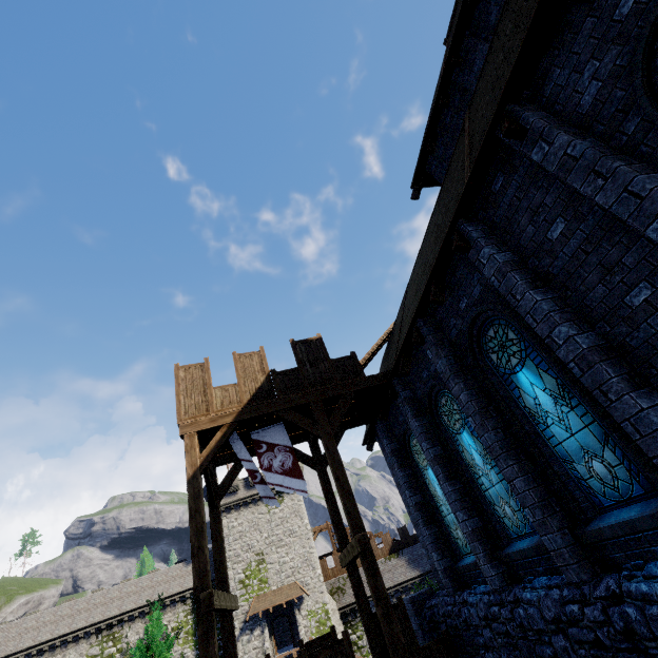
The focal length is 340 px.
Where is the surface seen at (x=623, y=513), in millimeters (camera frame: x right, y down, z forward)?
(4430, 2774, 5108)

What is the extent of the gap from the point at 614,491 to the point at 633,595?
133cm

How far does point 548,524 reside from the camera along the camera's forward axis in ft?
19.9

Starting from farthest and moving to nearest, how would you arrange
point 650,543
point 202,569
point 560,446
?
1. point 202,569
2. point 560,446
3. point 650,543

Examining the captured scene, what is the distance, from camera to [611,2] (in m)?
4.10

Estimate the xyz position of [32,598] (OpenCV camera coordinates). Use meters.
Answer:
(-56.91, 51.58, 63.92)

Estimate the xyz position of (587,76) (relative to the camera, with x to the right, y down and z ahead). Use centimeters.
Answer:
(340, -332, 448)

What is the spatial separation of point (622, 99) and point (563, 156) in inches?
30.6

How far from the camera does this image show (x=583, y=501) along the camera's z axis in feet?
19.0

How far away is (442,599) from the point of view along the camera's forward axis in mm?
10897

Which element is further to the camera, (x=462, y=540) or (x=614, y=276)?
(x=462, y=540)

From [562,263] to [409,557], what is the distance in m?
41.3

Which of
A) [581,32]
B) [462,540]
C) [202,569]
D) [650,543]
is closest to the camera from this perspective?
[581,32]

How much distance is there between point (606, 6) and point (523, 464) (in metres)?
7.11

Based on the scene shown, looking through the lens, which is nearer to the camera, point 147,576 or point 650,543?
point 650,543

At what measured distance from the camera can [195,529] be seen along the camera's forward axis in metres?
8.23

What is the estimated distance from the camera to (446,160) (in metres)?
11.8

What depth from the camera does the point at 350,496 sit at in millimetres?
9004

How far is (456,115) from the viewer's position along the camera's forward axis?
10941 millimetres

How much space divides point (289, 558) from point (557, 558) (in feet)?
123

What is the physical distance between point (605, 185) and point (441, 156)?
901 centimetres

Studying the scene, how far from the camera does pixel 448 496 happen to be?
924 cm

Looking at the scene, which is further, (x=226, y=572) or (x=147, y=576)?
(x=147, y=576)
